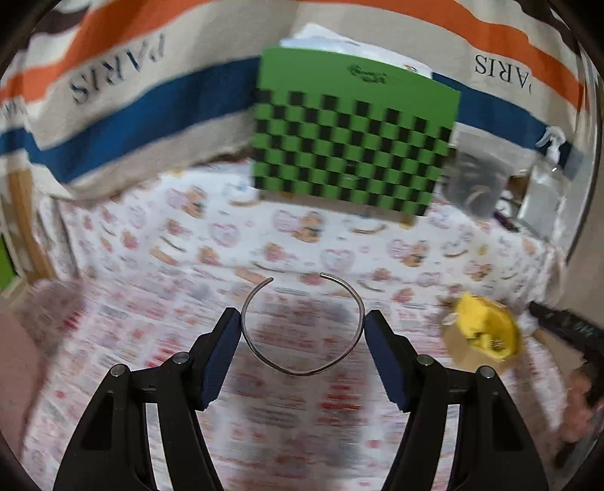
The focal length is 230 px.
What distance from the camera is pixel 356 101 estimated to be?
0.503 feet

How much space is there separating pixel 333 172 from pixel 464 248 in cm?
20.5

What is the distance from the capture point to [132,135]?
7.01 inches

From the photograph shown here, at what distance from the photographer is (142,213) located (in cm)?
24.7

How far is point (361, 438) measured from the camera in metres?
0.147

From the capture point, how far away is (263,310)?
262mm

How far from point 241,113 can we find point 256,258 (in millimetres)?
172

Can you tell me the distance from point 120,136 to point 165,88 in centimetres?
7.3

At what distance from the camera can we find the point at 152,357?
0.604ft

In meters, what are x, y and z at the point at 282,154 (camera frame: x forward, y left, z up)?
(0.187, 0.016, 0.084)

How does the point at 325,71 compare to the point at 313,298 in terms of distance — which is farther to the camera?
the point at 313,298

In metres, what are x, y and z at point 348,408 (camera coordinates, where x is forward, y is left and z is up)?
(0.174, -0.044, -0.143)

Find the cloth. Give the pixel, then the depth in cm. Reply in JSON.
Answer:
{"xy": [159, 340], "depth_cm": 20.2}

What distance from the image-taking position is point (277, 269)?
0.279 m

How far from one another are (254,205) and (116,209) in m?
0.209

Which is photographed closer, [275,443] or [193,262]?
[275,443]

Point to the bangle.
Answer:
(302, 327)

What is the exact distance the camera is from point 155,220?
0.253 metres

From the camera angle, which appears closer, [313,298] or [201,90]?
[201,90]
